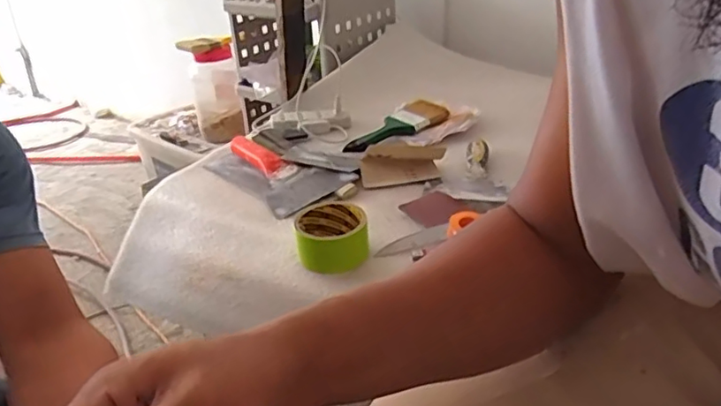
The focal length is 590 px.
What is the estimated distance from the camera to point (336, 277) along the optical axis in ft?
2.263

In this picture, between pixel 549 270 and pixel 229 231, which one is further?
pixel 229 231

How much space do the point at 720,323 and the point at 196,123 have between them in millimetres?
1650

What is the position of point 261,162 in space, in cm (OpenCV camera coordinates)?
(-15.3, -6.2, 90.2)

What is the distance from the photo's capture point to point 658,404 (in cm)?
40.5

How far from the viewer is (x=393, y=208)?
82.6 cm

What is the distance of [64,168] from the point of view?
2.270 m

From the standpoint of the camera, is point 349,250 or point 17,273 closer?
point 17,273

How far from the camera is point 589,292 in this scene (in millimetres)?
411

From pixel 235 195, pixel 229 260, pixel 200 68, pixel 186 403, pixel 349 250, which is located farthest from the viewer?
pixel 200 68

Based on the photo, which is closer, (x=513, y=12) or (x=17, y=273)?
(x=17, y=273)

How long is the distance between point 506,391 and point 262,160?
56.8 centimetres

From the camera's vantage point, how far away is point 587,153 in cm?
33.7

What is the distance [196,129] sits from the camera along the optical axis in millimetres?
1821

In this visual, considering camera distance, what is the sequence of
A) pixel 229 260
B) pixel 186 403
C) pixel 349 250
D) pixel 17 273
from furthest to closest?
pixel 229 260
pixel 349 250
pixel 17 273
pixel 186 403

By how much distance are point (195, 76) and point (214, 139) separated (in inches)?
7.57

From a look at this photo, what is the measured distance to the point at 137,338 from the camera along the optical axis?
4.310 feet

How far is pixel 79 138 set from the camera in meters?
2.570

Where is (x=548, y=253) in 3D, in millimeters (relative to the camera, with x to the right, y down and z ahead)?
(125, 34, 391)

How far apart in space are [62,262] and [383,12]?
1121mm

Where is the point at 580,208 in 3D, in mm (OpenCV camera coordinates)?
(134, 4, 359)

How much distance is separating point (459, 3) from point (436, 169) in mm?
822

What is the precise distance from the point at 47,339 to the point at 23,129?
2.356 meters
